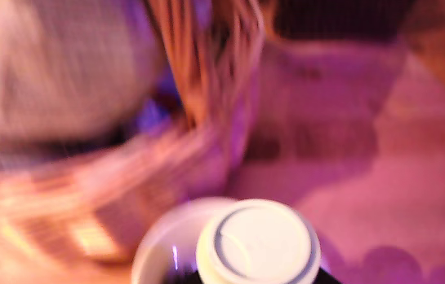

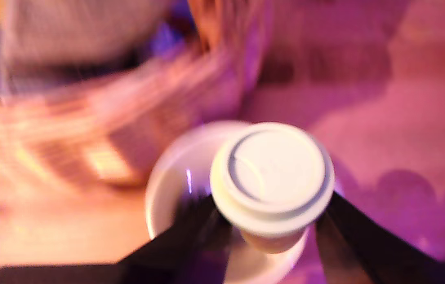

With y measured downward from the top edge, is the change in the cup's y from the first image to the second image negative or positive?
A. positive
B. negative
B. negative
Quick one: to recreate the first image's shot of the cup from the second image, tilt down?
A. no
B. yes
A. no
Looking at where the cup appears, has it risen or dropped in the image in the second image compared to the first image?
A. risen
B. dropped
A. risen
